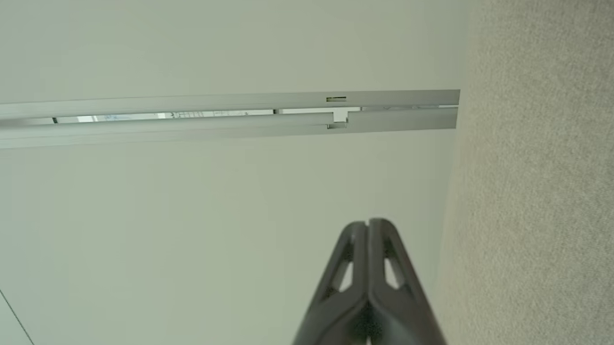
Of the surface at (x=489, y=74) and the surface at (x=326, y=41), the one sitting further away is the surface at (x=326, y=41).
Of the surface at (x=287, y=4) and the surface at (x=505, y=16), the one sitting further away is the surface at (x=287, y=4).
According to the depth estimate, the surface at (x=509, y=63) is 287 mm from the camera.
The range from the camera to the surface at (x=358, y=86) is 744 mm.
